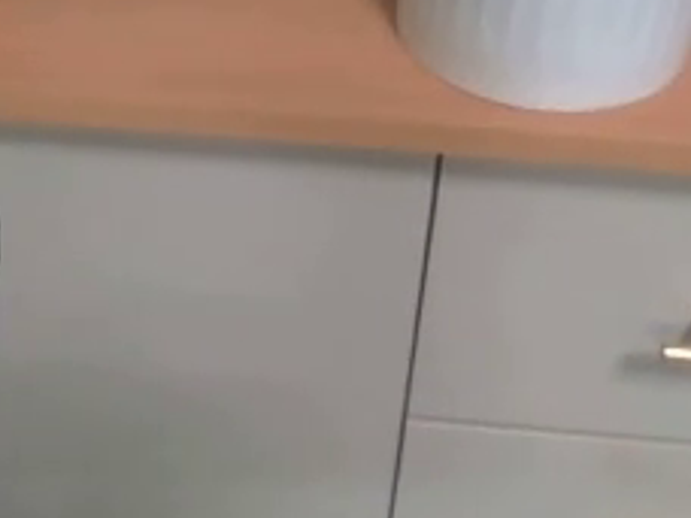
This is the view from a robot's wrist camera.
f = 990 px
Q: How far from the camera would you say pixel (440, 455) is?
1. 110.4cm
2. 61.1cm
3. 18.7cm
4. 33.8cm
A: 2. 61.1cm
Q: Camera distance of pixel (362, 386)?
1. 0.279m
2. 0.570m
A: 2. 0.570m
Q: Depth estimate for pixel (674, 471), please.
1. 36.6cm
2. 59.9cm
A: 2. 59.9cm
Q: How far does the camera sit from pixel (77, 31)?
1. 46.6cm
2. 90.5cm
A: 1. 46.6cm
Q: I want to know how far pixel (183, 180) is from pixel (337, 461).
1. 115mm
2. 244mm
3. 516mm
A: 2. 244mm
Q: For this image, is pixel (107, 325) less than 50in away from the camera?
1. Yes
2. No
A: 1. Yes
